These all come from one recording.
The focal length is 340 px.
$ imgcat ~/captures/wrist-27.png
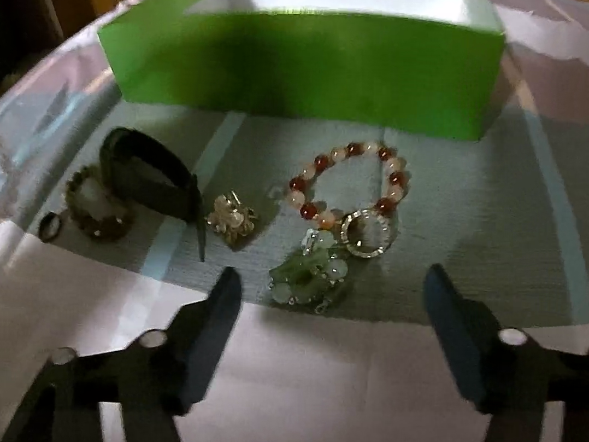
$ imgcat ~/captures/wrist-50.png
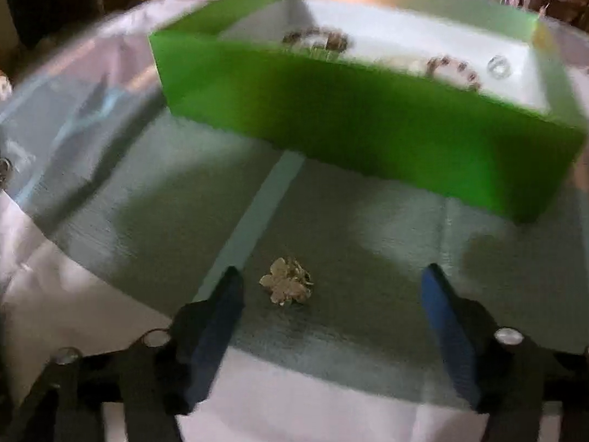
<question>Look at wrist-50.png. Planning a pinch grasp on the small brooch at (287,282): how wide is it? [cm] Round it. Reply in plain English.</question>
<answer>Roughly 2cm.</answer>
